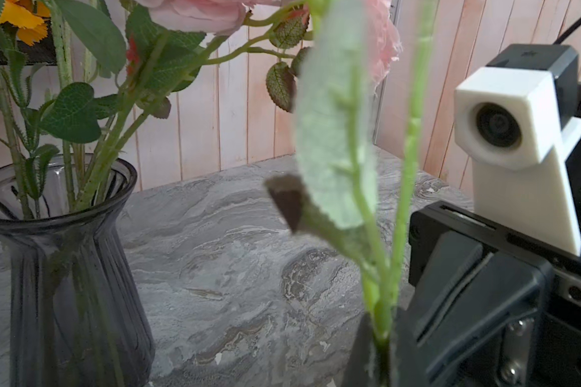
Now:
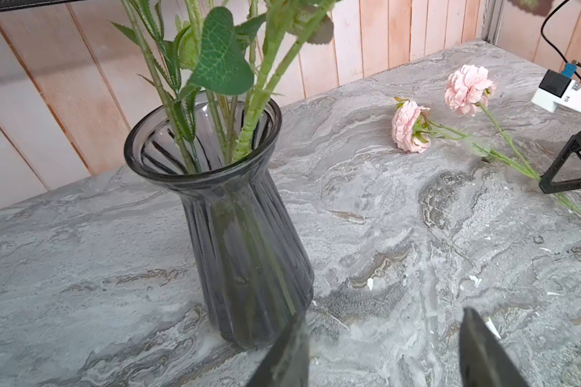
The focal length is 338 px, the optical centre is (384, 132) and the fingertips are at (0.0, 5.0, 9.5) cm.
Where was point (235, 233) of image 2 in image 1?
[66, 291]
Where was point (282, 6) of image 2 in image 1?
[129, 87]
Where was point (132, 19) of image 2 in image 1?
[0, 86]
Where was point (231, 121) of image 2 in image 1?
[83, 178]
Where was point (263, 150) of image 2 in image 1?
[110, 203]
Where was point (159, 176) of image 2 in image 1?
out of view
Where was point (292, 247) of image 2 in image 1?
[135, 322]
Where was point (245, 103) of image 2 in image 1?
[93, 158]
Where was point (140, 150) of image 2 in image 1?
out of view
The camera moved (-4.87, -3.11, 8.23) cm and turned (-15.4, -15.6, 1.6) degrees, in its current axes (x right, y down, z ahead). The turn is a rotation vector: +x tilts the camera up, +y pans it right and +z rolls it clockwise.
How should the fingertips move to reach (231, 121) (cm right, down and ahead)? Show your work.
Same point in image 1: (83, 178)
Lens distortion: small, but non-square pixels can throw off triangulation
Estimated depth ≈ 22.3 cm
Right of the camera = (x − centre x) × depth ÷ focal length = (231 − 384) × 22.3 ÷ 338 = -10.1 cm
Down from the camera = (y − centre y) × depth ÷ focal length = (121 − 132) × 22.3 ÷ 338 = -0.7 cm
Offset = (right, down, depth) − fingertips = (-10.1, -0.7, 22.3) − (0.0, 5.0, 9.5) = (-10.1, -5.7, 12.8) cm
Would closing now pinch that exact spot? no
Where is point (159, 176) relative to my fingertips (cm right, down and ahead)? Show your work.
Same point in image 1: out of view, so can't triangulate
Estimated depth ≈ 19.3 cm
Right of the camera = (x − centre x) × depth ÷ focal length = (159 − 384) × 19.3 ÷ 338 = -12.8 cm
Down from the camera = (y − centre y) × depth ÷ focal length = (176 − 132) × 19.3 ÷ 338 = 2.5 cm
Offset = (right, down, depth) − fingertips = (-12.8, 2.5, 19.3) − (0.0, 5.0, 9.5) = (-12.8, -2.5, 9.8) cm
Would closing now pinch that exact spot? no
